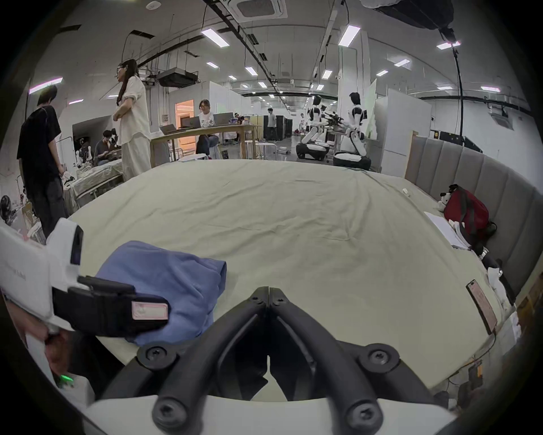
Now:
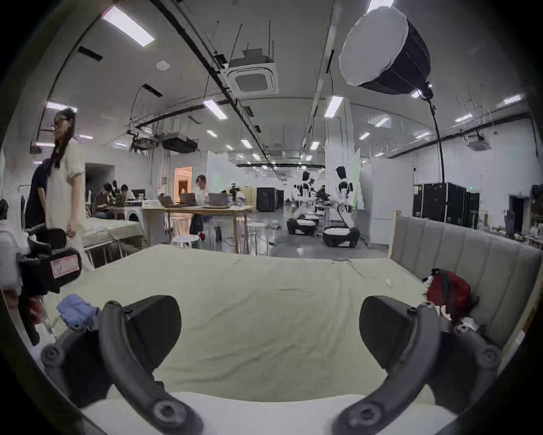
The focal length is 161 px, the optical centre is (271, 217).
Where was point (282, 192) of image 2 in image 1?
[290, 121]
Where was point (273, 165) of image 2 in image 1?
[281, 94]
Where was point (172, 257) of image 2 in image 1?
[178, 167]
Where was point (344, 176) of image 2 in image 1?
[358, 102]
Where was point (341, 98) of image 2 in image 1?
[358, 29]
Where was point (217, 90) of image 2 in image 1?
[217, 19]
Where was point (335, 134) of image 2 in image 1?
[350, 65]
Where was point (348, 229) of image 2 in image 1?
[360, 156]
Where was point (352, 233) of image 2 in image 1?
[363, 161]
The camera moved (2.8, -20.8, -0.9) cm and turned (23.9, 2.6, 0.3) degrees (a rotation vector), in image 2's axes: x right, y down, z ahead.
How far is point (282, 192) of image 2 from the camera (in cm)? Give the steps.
Same point in image 1: (290, 121)
Lens distortion: too large to triangulate
Depth by eye ≈ 799.8 cm
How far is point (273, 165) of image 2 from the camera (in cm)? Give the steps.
Same point in image 1: (281, 94)
Lens distortion: too large to triangulate
Depth by eye ≈ 792.2 cm
